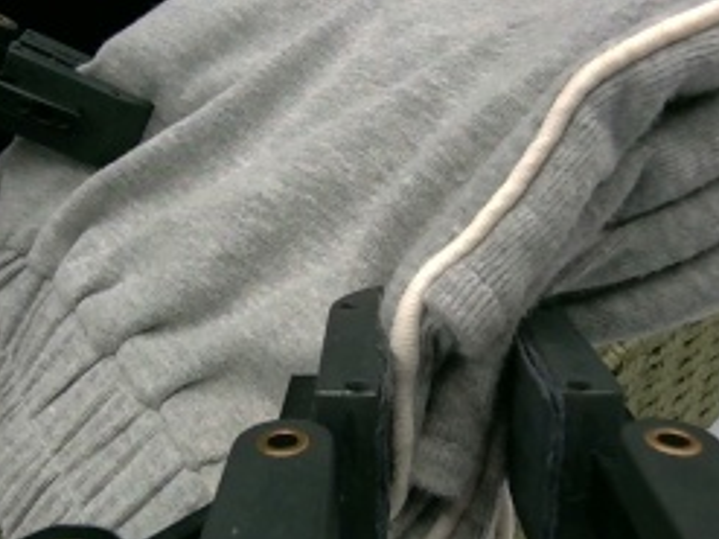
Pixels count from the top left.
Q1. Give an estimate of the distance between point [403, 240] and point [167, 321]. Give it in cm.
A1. The direct distance between point [403, 240] and point [167, 321] works out to 6.9 cm.

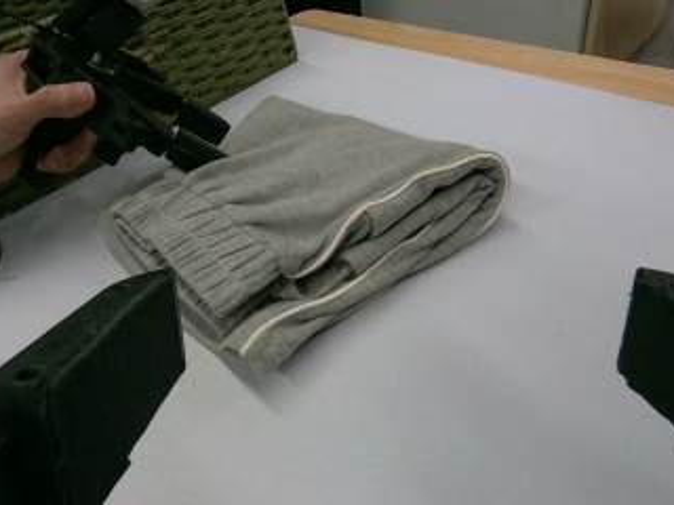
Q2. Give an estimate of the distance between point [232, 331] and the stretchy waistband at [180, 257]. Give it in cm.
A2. The direct distance between point [232, 331] and the stretchy waistband at [180, 257] works out to 5.3 cm.

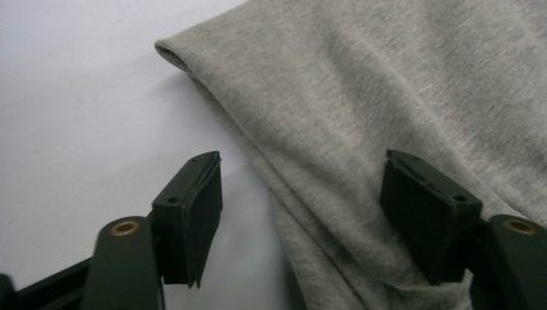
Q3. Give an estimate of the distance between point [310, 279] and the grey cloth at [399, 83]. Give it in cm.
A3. The direct distance between point [310, 279] and the grey cloth at [399, 83] works out to 6.9 cm.

